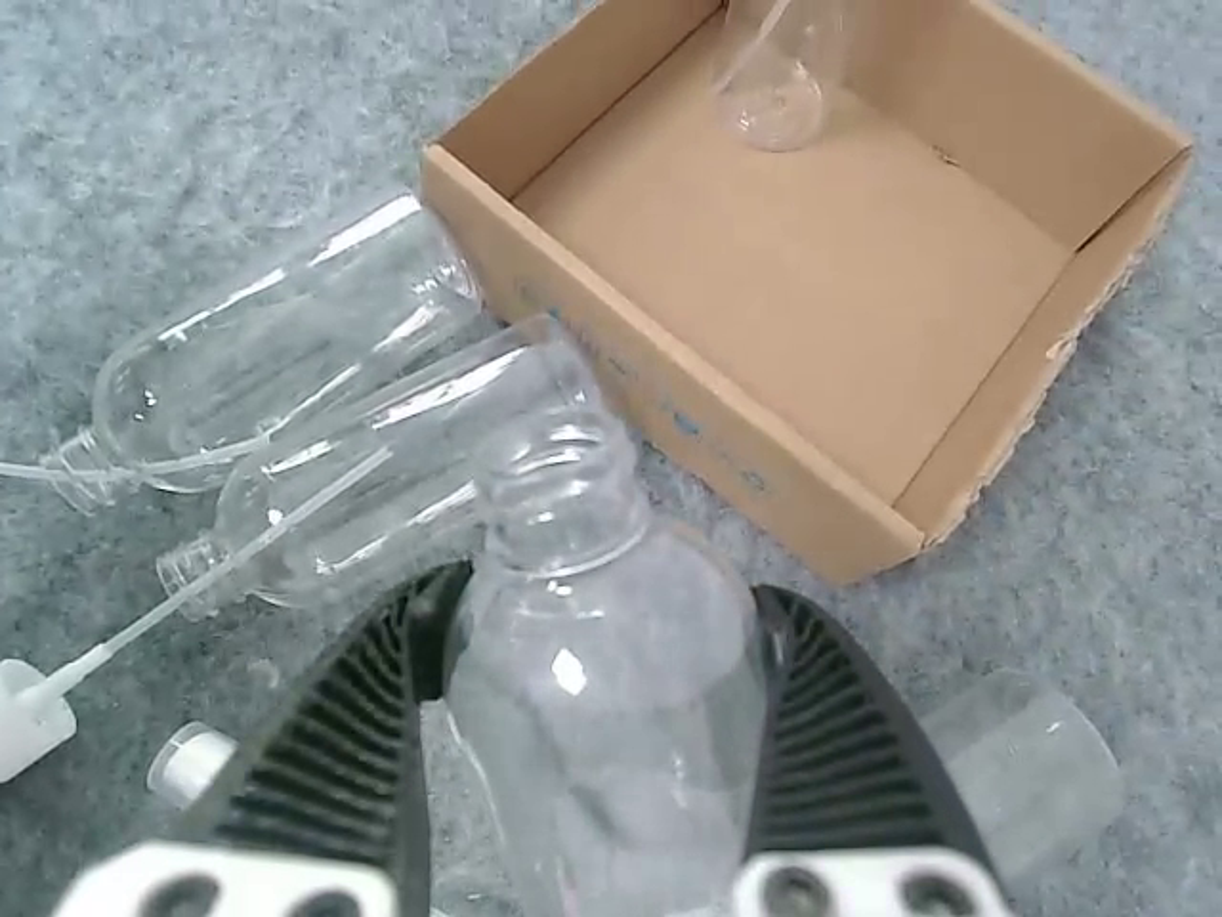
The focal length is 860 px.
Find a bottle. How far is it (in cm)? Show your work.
Position in the image: (604, 650)
Edges: (447, 663), (762, 663)
Size in pixels = 762 - 447 = 315 px
Actual size: about 4.4 cm
Depth = focal length * actual size / size in pixels = 860 * 4.4 / 315 = 12.0 cm
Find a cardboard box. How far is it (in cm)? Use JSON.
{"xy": [837, 325], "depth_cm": 27.6}
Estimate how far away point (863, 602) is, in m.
0.243
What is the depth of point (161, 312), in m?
0.251
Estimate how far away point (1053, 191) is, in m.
0.289
